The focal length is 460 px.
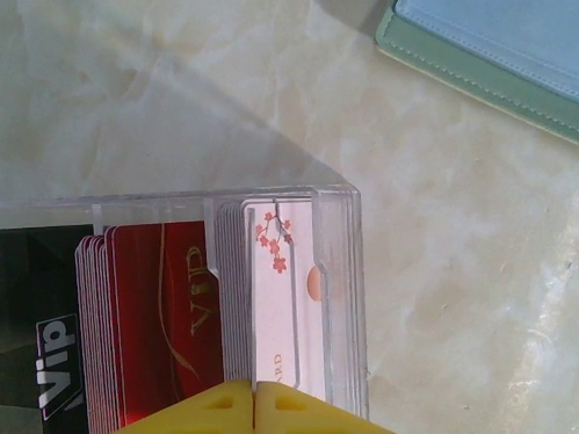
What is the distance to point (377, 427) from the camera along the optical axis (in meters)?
0.072

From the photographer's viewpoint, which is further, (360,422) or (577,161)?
(577,161)

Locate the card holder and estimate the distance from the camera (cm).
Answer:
(537, 27), 17.4 cm

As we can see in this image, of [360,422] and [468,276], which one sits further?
[468,276]

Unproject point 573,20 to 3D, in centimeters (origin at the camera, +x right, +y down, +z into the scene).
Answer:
(10.1, -7.0, 17.4)

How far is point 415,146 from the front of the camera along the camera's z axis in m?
0.185

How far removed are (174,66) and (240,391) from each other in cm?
14.7

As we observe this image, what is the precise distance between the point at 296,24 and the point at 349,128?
0.153 feet

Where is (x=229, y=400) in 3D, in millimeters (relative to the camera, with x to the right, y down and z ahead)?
(-11, 33, 80)

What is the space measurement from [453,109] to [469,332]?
88 mm

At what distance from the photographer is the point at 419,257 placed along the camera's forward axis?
7.31 inches

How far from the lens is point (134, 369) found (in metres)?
0.123

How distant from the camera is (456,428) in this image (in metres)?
0.186

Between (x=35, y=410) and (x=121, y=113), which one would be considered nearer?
(x=35, y=410)

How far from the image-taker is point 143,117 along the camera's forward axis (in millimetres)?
189

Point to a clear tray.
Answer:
[346, 259]

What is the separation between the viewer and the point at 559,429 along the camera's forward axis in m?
0.184

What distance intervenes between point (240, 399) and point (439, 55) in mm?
149

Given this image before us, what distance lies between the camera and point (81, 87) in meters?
0.190
